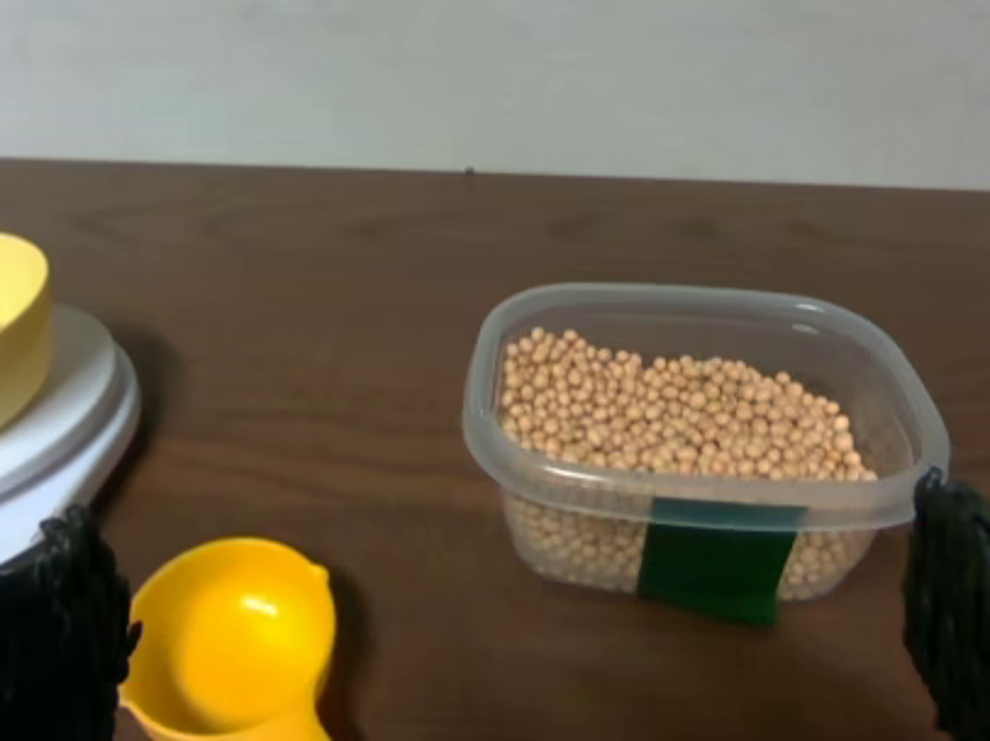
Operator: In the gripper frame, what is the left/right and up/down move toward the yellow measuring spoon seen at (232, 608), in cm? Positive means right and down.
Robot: [-8.5, 12.6]
